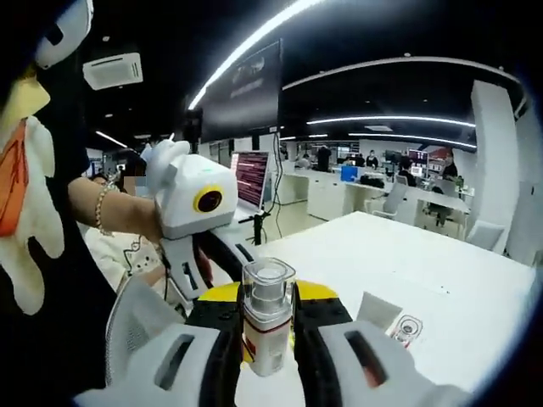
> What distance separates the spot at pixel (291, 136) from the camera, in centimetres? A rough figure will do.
495 cm
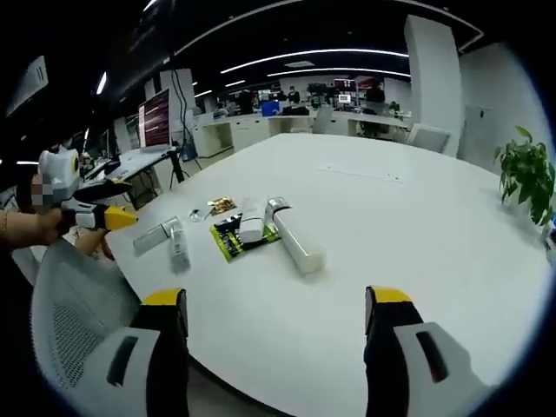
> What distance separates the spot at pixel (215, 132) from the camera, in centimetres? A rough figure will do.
355 cm
